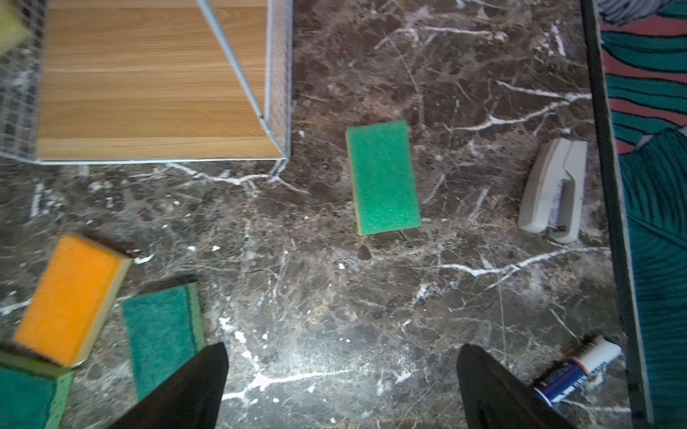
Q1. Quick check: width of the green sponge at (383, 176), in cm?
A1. 7.0 centimeters

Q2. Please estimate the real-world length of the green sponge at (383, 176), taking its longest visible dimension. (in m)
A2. 0.116 meters

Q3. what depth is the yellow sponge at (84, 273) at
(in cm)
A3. 26.4 centimeters

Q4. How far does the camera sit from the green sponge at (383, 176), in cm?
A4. 27.5 centimeters

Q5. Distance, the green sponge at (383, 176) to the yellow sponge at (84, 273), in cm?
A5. 34.5 centimeters

